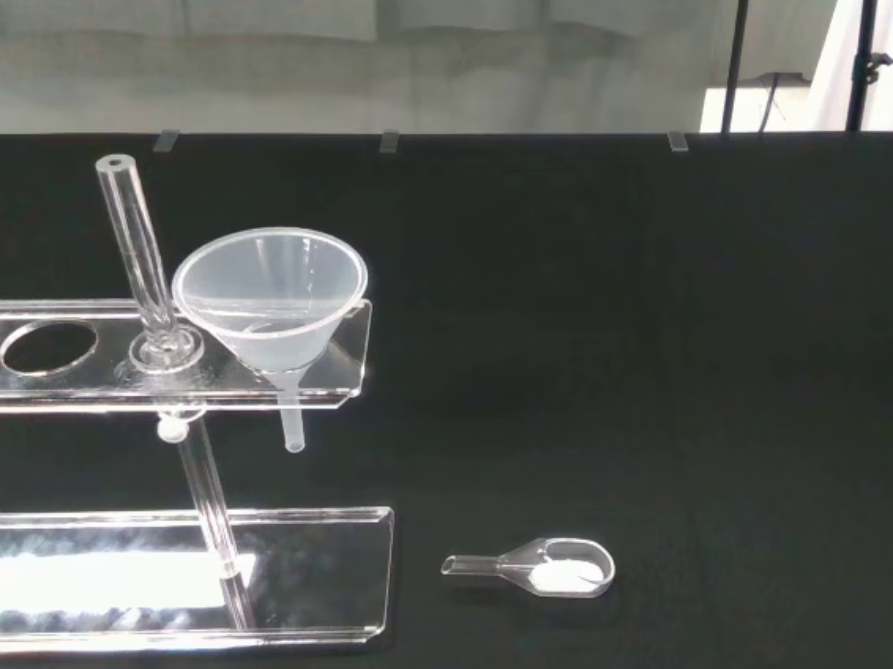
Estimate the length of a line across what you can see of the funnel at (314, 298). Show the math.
Actual size: about 7.5 cm
Opposite edges: (237, 359), (363, 261)
Size in the image = sqrt((363 - 237)^2 + (359 - 261)^2) = 160 px
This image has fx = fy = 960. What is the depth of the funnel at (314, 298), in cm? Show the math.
Distance = focal length * actual size / size in the image = 960 * 7.5 / 160 = 45.0 cm
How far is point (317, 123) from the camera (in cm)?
136.2
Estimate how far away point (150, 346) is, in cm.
47.9
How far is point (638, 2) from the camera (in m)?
1.28
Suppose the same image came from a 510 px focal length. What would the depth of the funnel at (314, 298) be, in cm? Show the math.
Distance = focal length * actual size / size in the image = 510 * 7.5 / 160 = 23.9 cm
